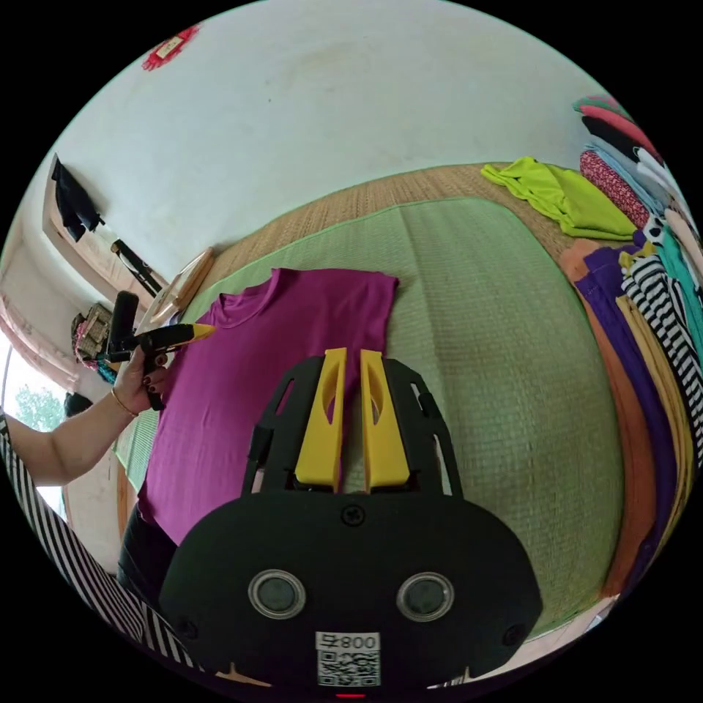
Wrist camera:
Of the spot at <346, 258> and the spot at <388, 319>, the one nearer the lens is the spot at <388, 319>.
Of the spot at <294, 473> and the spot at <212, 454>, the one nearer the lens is the spot at <294, 473>.
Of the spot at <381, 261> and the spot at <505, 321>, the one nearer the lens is the spot at <505, 321>.
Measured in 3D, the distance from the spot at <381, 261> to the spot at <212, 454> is 41 centimetres.
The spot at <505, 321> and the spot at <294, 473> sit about 24 centimetres from each other.
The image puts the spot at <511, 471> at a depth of 13 centimetres.
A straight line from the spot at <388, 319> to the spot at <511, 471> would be 21 centimetres long.
